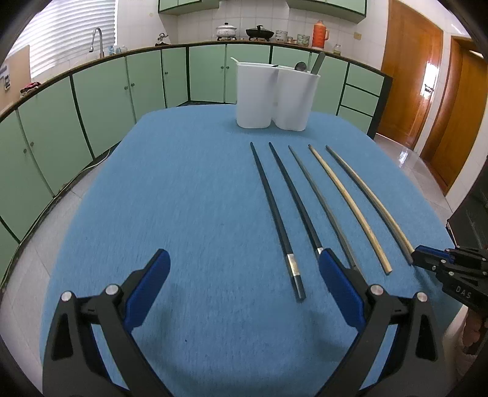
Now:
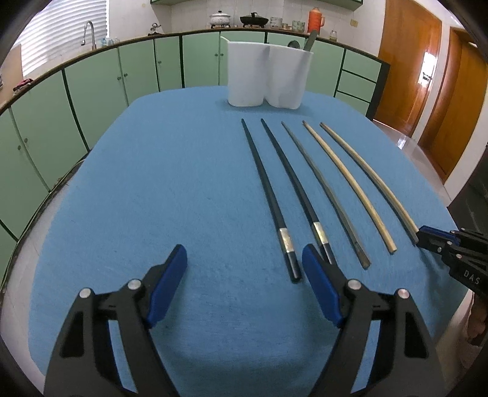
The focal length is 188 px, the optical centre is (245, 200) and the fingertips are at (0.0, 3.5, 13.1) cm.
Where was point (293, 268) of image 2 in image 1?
[298, 289]
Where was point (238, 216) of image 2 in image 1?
[246, 240]
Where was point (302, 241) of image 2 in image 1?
[306, 265]
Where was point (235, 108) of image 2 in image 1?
[243, 130]
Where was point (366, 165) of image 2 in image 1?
[367, 189]
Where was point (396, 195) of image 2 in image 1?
[393, 218]
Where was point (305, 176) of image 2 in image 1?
[310, 202]
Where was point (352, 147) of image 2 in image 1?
[354, 171]
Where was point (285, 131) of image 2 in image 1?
[292, 156]
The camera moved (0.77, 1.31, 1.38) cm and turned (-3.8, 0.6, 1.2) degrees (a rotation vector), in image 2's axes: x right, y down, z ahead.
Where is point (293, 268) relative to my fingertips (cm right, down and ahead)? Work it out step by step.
Same point in image 1: (298, 289)
Lens distortion: too large to triangulate
Depth by eye ≈ 12.3 cm
Right of the camera ≈ 3.4 cm
Down from the camera ≈ 4.7 cm
From the fingertips = (right, down, depth) - fingertips = (3.4, 4.7, 12.3) - (0.0, 3.5, 13.1) = (3.4, 1.2, -0.8) cm
If I closed now, would that point be between the fingertips? maybe
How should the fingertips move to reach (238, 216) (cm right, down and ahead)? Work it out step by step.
Same point in image 1: (246, 240)
Lens distortion: too large to triangulate
Depth by eye ≈ 15.5 cm
Right of the camera = (x - centre x) · depth / focal length = (238 - 245) · 15.5 / 188 = -0.6 cm
Down from the camera = (y - centre y) · depth / focal length = (216 - 200) · 15.5 / 188 = 1.3 cm
From the fingertips = (right, down, depth) - fingertips = (-0.6, 1.3, 15.5) - (0.0, 3.5, 13.1) = (-0.6, -2.2, 2.4) cm
If I closed now, would that point be between the fingertips? no
